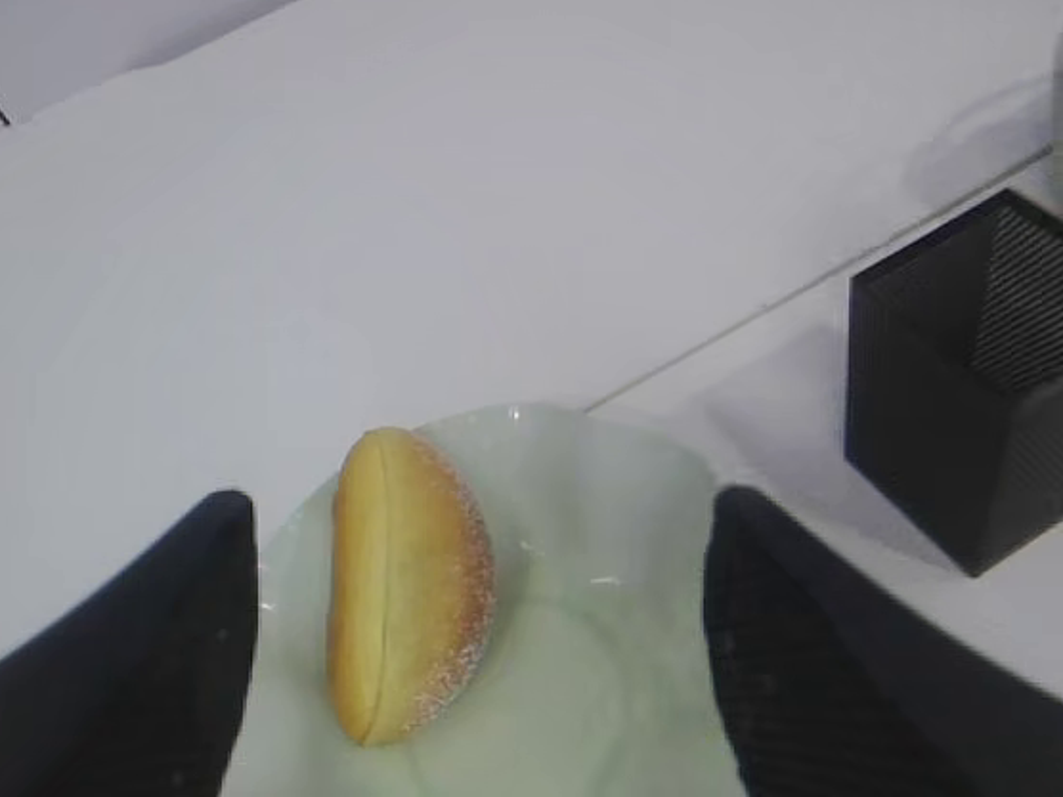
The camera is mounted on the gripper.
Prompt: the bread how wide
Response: 0.060 m

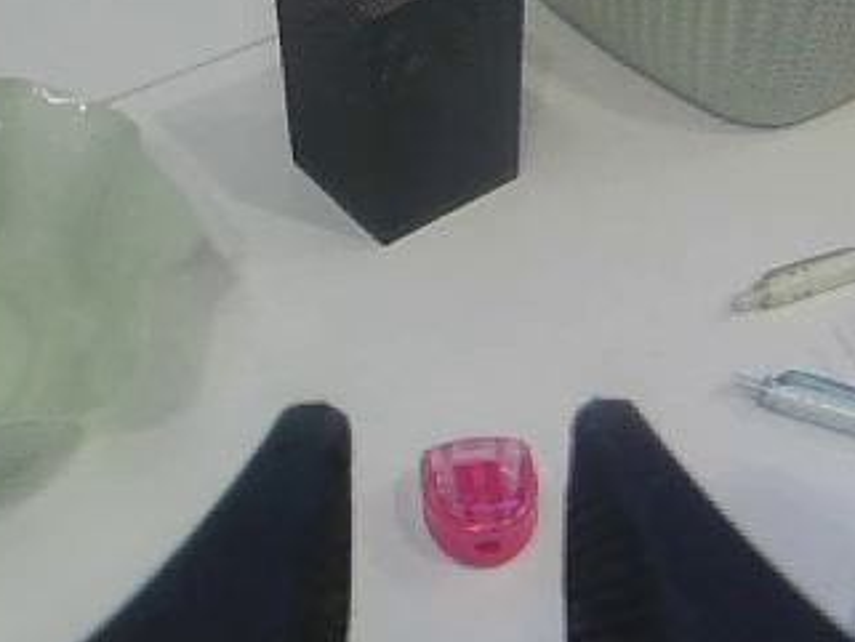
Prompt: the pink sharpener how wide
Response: 0.036 m

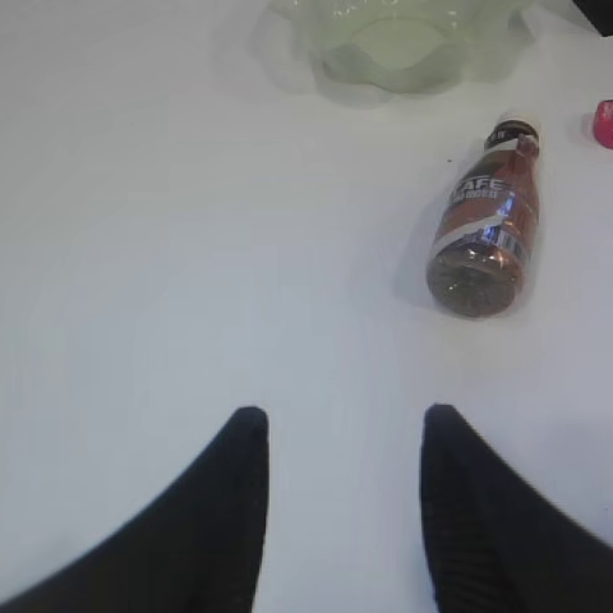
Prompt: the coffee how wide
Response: 0.055 m

